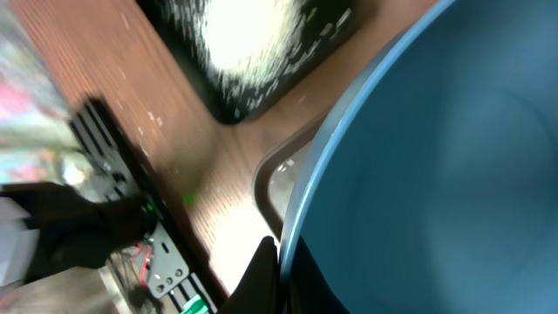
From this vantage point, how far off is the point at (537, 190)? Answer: 13.6 cm
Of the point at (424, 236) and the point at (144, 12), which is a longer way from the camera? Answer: the point at (144, 12)
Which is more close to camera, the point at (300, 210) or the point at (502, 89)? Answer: the point at (300, 210)
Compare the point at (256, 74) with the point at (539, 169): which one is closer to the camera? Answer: the point at (539, 169)
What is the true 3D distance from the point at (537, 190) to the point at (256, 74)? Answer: 27.3 cm
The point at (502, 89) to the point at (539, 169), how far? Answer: 4.8 cm
